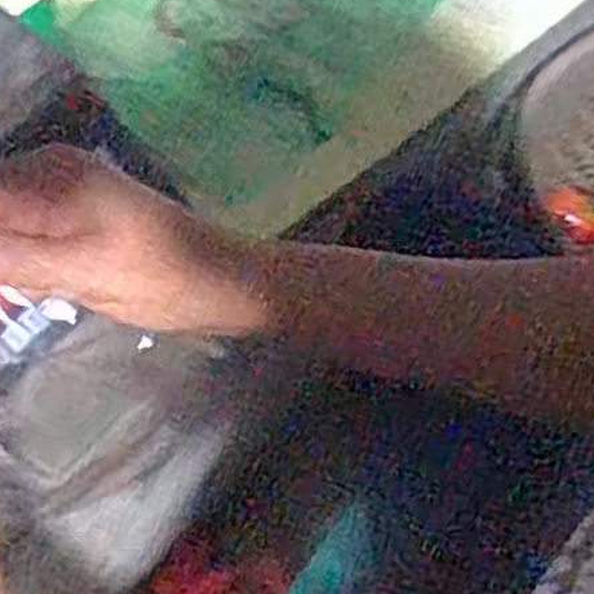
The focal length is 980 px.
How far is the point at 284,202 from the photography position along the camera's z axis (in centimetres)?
70.4

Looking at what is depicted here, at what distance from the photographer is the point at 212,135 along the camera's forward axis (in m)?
0.699

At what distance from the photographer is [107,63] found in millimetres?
689

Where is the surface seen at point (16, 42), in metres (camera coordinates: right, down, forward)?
(-0.179, -0.163, 0.616)

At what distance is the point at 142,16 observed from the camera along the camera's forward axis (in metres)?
0.717

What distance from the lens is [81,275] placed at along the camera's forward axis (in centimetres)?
34.1

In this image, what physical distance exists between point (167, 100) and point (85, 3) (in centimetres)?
10.3

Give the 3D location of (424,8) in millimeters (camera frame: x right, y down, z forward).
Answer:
(96, -220, 770)

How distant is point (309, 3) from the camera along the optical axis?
2.454ft

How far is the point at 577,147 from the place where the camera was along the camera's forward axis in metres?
0.955

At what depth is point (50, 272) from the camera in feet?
1.111

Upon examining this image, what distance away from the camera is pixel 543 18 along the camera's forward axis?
80.5 centimetres

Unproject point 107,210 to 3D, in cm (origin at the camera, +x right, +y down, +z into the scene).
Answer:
(-6.8, -3.1, 34.4)
